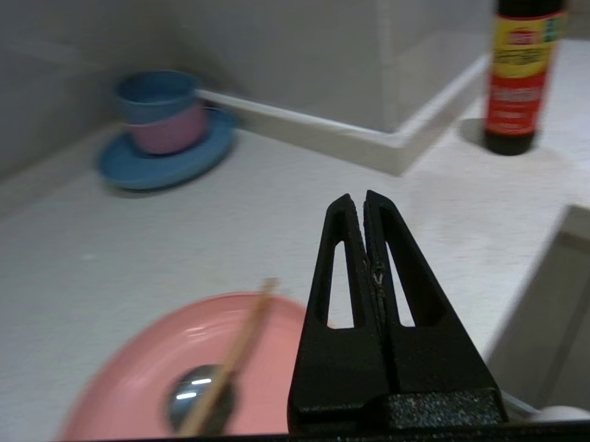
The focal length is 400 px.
### Which is nearest the camera out of the dark sauce bottle at [518, 74] and the blue plate at [164, 166]?
the dark sauce bottle

### I'd like the distance from the camera to the pink plate at [143, 363]. Roughly is fine.
roughly 324 mm

### Depth-wise, which is further back, the point at [110, 317] or the dark spoon at [194, 393]?
the point at [110, 317]

### Depth reading at the point at [442, 158]? Roughly is fine.
roughly 440 mm

### I'm wondering how far the blue plate at [164, 166] is from the dark sauce bottle at [518, 74]. Roughly is fine.
roughly 420 mm

### Depth-wise, how much farther is the point at [210, 81] than the point at [243, 379]? Roughly is fine.
roughly 320 mm

### Does the point at [240, 312] or the point at [64, 59] sit farther from the camera?
the point at [64, 59]

